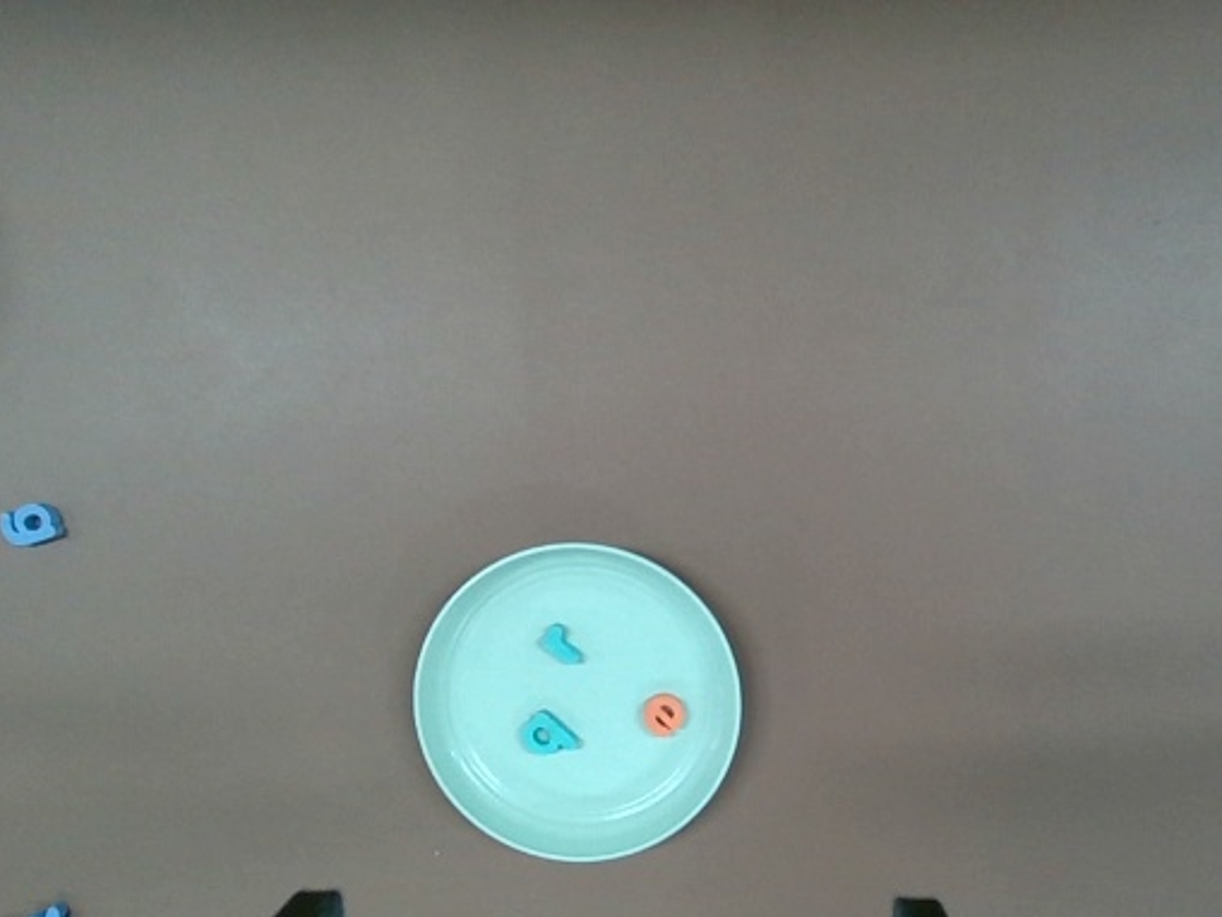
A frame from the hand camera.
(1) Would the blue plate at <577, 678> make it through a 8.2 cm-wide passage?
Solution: no
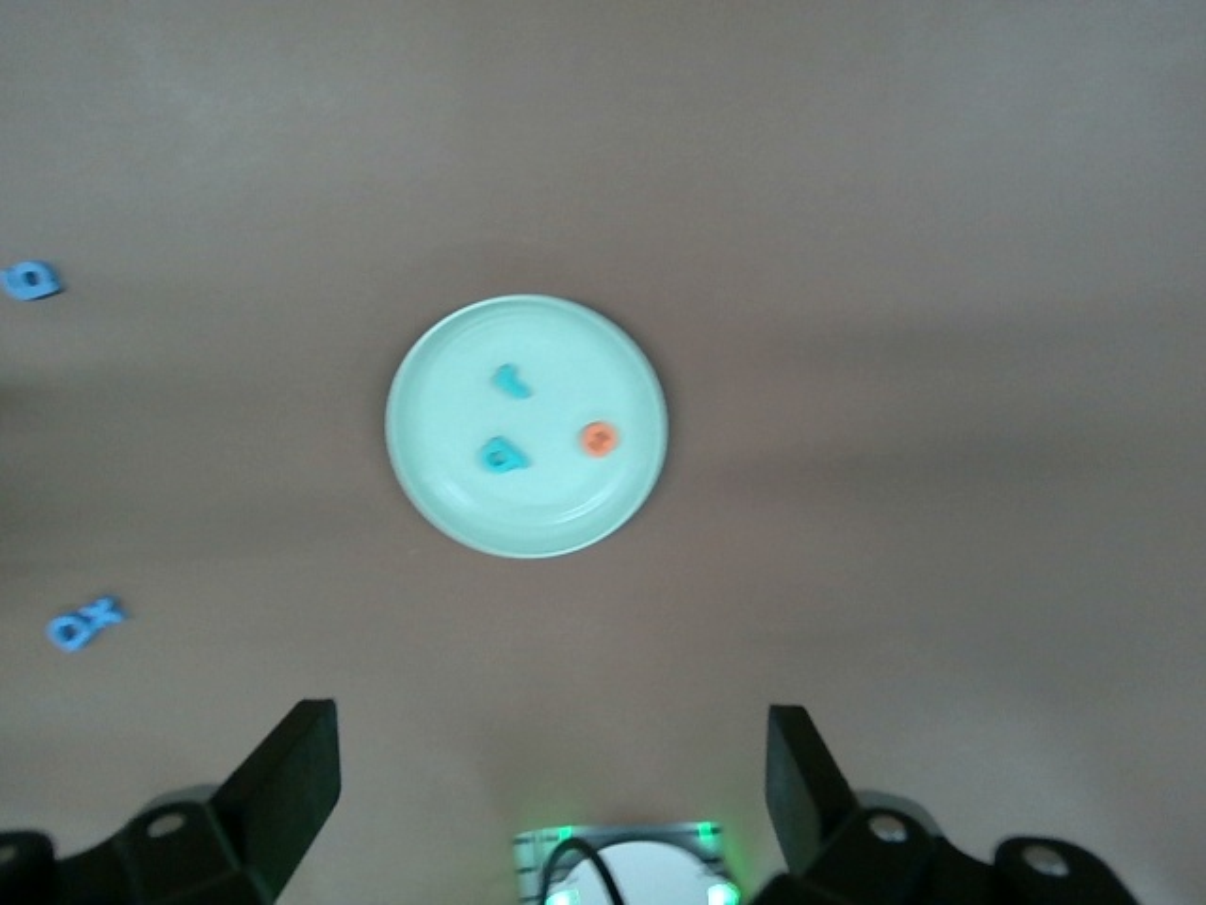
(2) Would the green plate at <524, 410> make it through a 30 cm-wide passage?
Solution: yes
